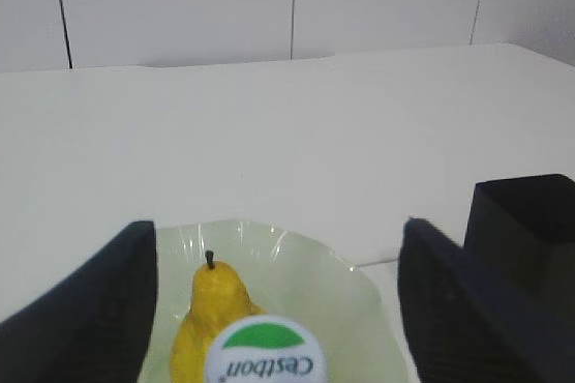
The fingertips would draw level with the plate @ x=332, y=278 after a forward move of 7.5 inches.
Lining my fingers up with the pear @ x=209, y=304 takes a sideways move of 1.4 inches to the left.
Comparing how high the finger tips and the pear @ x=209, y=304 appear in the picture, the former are higher.
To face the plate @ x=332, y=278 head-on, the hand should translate 1.6 inches to the right and 6.2 inches down.
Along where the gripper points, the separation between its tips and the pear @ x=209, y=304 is 5.0 inches.
